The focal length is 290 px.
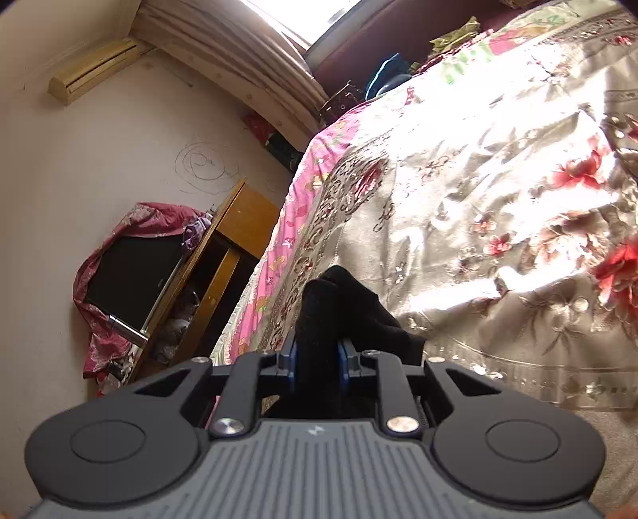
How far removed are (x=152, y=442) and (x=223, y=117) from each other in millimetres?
2516

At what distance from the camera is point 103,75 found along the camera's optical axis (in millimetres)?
1420

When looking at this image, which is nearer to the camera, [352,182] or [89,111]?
[352,182]

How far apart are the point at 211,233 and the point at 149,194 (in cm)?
74.9

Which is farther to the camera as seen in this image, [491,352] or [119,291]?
[119,291]

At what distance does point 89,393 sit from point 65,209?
1.019m

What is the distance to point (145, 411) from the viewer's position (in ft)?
0.184

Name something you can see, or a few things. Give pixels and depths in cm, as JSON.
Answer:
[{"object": "floral bed", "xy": [499, 180], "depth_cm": 32.9}]

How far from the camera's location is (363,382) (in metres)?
0.089

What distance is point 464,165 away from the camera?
40.1cm

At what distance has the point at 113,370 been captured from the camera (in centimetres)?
105.1

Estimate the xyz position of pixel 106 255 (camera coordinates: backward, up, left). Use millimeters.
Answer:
(-1279, 72, 1085)

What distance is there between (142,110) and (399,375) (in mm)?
2341

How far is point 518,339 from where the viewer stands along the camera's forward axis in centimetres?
21.5

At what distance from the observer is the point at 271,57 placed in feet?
5.561

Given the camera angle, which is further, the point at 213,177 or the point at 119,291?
the point at 213,177

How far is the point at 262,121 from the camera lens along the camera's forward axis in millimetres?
2166

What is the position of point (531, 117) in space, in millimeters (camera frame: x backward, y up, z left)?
(-316, 232, -334)
